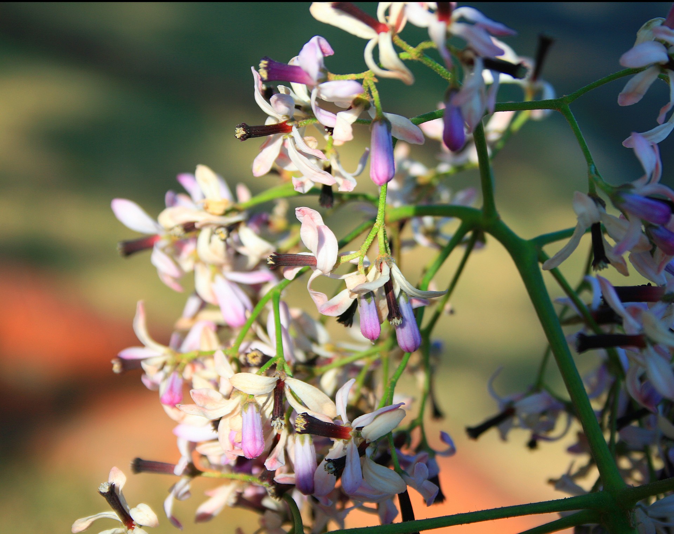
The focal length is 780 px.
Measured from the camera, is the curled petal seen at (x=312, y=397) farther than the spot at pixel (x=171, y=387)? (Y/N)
N
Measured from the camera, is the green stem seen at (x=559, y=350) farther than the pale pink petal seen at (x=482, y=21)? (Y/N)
Y
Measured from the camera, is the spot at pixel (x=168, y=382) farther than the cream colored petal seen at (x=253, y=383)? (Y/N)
Y
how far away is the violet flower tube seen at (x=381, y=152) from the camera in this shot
108 millimeters or so.
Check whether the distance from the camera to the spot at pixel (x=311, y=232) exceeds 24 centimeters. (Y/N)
N
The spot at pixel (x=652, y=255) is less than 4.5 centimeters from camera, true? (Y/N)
N
